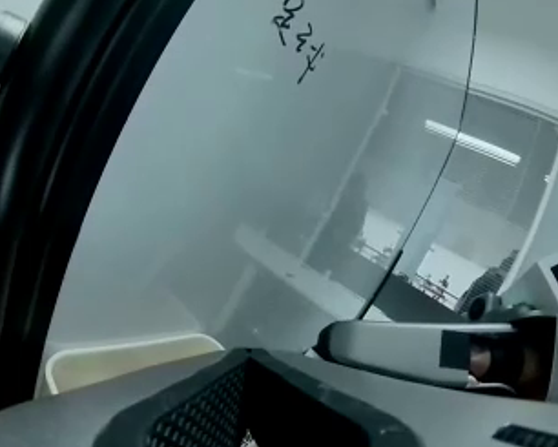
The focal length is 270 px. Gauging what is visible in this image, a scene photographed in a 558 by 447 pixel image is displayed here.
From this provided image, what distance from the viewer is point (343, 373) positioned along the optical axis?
87 mm

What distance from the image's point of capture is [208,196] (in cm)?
13.2

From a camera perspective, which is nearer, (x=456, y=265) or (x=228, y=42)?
(x=228, y=42)

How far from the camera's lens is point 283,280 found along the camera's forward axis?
0.867ft

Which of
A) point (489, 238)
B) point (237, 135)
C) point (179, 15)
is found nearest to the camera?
point (179, 15)

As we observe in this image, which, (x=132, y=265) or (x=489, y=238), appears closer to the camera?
(x=132, y=265)

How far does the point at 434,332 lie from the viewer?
0.421 ft

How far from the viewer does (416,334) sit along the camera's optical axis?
13.1 cm

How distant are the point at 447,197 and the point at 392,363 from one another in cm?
181.2

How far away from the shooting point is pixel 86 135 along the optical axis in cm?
7.1

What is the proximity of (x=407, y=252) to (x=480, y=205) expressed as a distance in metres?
0.537

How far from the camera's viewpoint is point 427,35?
27.5cm

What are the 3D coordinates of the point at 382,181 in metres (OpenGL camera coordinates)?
(0.145, 0.058, -0.377)

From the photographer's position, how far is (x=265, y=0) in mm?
100

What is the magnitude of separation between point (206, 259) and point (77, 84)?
0.377 feet

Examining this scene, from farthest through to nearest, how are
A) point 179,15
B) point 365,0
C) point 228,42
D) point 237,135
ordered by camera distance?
1. point 365,0
2. point 237,135
3. point 228,42
4. point 179,15

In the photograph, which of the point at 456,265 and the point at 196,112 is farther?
the point at 456,265

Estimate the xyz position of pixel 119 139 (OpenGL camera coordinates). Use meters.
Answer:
(-0.055, 0.029, -0.083)

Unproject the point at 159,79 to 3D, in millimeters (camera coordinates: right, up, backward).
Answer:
(-41, 51, -84)

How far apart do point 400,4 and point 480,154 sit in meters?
1.794

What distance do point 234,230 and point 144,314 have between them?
0.071 meters

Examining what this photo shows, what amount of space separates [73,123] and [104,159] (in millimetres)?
18

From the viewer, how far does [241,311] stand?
0.228m
